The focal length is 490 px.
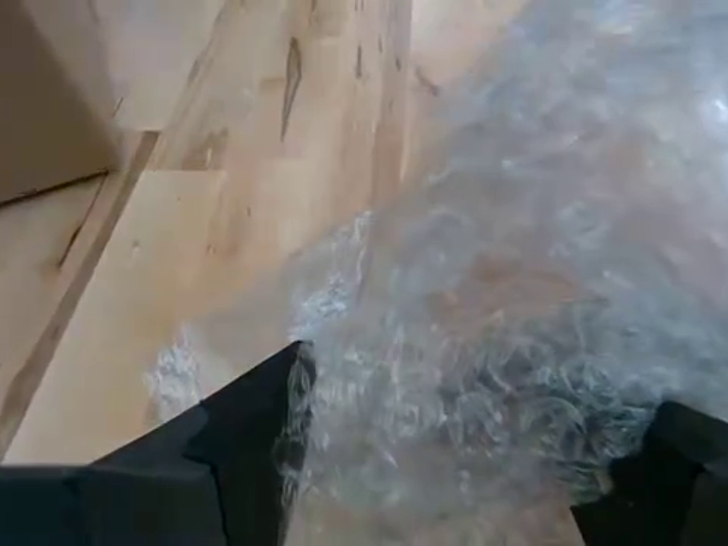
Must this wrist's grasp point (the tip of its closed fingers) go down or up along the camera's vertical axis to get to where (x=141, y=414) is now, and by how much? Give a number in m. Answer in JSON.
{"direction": "down", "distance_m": 0.032}

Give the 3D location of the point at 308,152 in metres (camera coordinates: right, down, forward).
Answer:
(-0.029, -0.063, 0.257)

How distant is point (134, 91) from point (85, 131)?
0.073m

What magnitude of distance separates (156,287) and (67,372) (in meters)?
0.047

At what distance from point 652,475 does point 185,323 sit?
179mm

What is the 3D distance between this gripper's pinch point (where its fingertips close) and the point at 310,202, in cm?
14.5

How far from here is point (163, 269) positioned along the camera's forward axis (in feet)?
0.721

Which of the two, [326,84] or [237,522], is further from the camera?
[326,84]

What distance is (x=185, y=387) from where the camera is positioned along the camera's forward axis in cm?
18.6

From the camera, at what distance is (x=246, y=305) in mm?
207

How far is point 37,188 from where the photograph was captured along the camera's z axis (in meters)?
0.245

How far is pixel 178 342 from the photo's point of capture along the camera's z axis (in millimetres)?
198

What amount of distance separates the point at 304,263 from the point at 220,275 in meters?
0.037

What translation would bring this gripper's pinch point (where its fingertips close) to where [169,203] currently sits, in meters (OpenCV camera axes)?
(-0.108, -0.054, 0.133)

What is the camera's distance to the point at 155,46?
322 millimetres

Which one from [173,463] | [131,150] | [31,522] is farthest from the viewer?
[131,150]

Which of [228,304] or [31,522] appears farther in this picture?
[228,304]

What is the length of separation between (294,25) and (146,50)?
0.318ft

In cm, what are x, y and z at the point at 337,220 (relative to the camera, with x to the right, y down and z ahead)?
(-1.2, -2.4, 23.0)

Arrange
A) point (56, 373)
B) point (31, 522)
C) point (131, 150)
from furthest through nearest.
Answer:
1. point (131, 150)
2. point (56, 373)
3. point (31, 522)

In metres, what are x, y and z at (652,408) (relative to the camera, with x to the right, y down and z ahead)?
(0.043, 0.020, 0.070)

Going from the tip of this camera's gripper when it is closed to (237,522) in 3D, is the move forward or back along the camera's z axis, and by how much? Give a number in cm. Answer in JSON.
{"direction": "back", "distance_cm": 4.6}

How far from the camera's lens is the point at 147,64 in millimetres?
311

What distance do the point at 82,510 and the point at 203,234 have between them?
20.5 cm

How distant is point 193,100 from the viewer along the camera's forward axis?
11.30 inches

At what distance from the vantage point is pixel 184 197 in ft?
0.800
